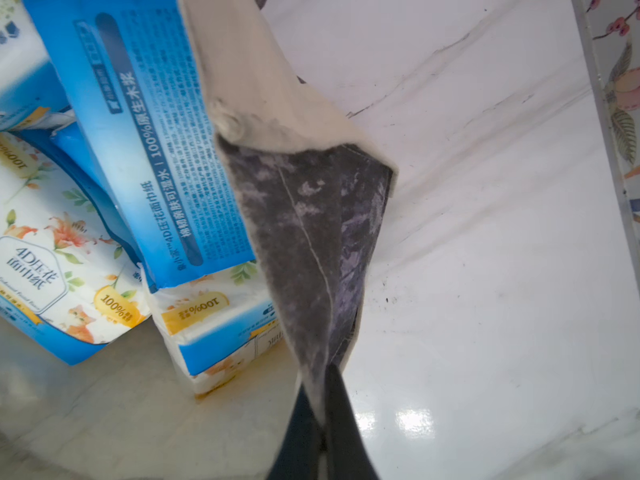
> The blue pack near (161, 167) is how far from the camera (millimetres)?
Somewhere near 118 mm.
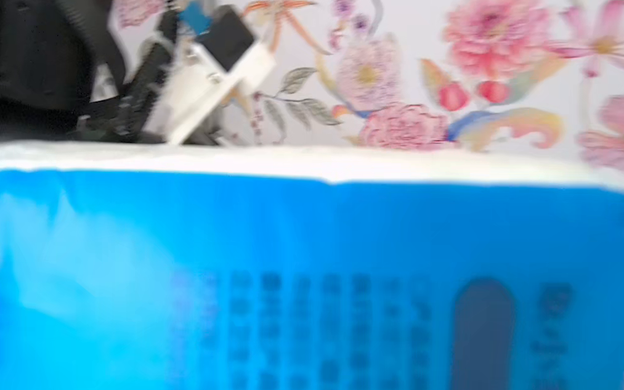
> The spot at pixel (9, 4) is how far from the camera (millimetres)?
Somewhere near 168 mm.
